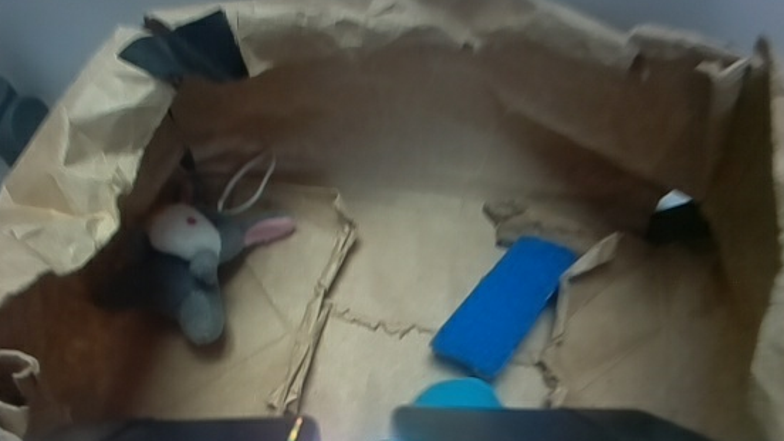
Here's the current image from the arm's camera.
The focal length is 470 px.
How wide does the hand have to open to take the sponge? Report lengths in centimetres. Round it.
3
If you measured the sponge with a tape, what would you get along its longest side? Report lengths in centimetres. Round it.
7
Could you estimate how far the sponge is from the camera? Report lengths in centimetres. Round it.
19
